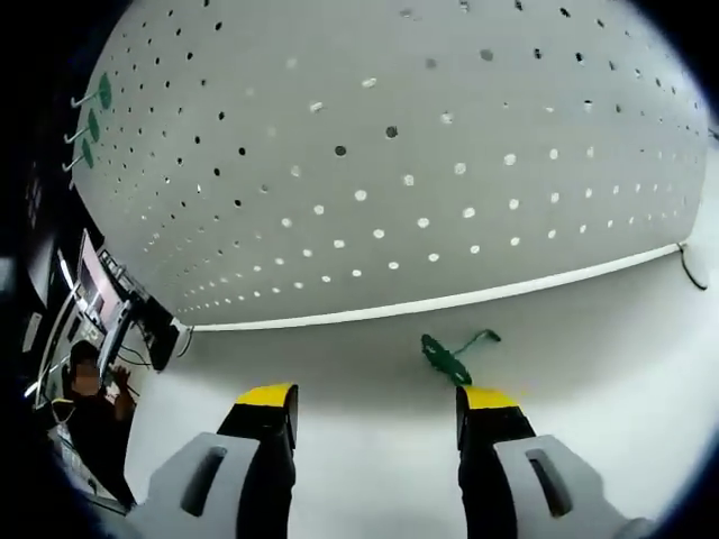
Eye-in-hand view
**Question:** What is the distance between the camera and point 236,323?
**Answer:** 264 mm

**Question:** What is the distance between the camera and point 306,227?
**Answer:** 136 mm

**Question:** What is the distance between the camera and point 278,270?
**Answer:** 167 mm

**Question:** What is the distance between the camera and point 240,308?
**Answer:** 219 mm

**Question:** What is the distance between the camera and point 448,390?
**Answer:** 128 mm

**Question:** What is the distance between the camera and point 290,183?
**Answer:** 115 mm

